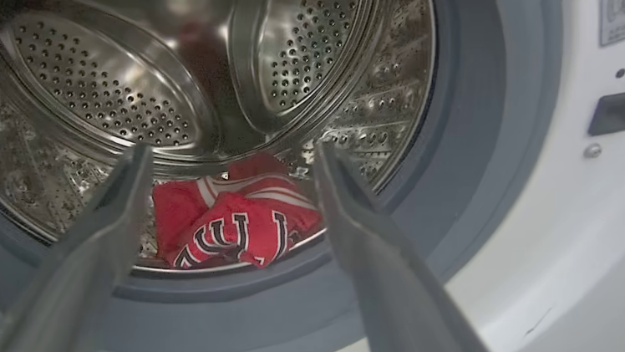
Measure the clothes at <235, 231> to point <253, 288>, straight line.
~4.7 cm
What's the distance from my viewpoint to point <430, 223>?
26.9 cm from the camera.
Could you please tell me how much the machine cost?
Sorry, I can't tell from the photo.
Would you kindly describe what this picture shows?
A two-fingered gripper reaches toward a red piece of fabric with dark, white-edged lettering, lying inside the metal drum of a front-loading washing machine.
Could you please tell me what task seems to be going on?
The gripper seems to be loading or unloading laundry at a washing machine.
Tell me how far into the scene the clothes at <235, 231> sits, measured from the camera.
Maybe 34.1 cm.
